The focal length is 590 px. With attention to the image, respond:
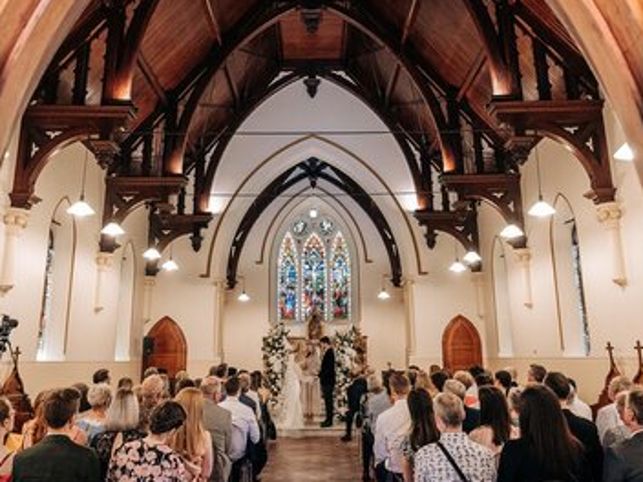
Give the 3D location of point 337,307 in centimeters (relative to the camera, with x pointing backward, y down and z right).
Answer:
(-1636, 180, 43)

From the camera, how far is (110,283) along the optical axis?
33.9 feet

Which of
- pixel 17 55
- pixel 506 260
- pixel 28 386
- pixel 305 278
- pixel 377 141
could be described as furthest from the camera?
pixel 305 278

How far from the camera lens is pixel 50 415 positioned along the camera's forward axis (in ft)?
9.41

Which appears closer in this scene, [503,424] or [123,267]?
[503,424]

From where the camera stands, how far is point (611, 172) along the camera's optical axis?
6416 mm

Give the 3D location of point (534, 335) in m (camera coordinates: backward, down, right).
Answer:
(-9.68, 1.51, 3.46)

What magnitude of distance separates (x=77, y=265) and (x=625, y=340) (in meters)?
7.54

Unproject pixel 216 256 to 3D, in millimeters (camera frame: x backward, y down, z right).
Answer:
(-14521, 347, -2578)

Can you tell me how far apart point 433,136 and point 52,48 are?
11.2 meters

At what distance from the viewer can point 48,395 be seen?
2982mm

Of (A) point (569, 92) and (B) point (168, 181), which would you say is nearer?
(A) point (569, 92)

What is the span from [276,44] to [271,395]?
6995 mm

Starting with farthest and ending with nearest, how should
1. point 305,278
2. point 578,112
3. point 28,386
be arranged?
1. point 305,278
2. point 28,386
3. point 578,112

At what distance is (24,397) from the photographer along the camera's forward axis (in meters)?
5.59

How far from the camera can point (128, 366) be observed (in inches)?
467

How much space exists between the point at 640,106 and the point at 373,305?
14.7 metres

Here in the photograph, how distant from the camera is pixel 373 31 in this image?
9.69 m

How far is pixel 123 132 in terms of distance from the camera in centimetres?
636

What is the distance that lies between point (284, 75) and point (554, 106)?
8.06m

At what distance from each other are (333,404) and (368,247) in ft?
17.0

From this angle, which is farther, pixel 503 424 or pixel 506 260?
pixel 506 260

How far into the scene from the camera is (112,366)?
10987 mm
